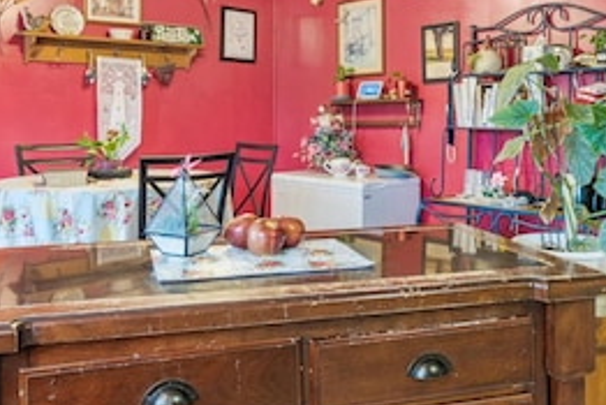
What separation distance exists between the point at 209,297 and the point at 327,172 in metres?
3.42

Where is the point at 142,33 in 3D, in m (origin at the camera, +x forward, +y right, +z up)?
(4.64, -1.07, 1.14)

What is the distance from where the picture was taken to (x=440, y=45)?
4.13 metres

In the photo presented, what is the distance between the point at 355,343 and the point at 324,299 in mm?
102

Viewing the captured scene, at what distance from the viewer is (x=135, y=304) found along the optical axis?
3.91ft

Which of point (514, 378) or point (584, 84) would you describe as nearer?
point (514, 378)

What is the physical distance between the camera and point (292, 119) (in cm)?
521

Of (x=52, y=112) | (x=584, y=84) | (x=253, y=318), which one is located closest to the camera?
(x=253, y=318)

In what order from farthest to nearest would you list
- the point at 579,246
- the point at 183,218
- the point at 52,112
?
the point at 52,112 > the point at 579,246 > the point at 183,218

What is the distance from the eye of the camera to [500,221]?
380 centimetres

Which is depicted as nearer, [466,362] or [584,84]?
[466,362]

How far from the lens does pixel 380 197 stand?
409 cm

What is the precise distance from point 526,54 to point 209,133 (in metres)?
2.37

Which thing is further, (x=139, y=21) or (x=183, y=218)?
(x=139, y=21)

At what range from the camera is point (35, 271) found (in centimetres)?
142

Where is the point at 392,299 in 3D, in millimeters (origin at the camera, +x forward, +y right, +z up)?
(1281, 161, -168)

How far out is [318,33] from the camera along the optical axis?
496cm

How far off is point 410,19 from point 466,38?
469mm

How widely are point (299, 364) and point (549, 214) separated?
87 centimetres

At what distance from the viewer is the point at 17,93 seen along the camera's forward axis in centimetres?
430

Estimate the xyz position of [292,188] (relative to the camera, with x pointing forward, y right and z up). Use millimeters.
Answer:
(4484, -61, 105)

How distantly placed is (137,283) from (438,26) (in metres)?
3.24

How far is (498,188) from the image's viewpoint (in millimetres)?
3711
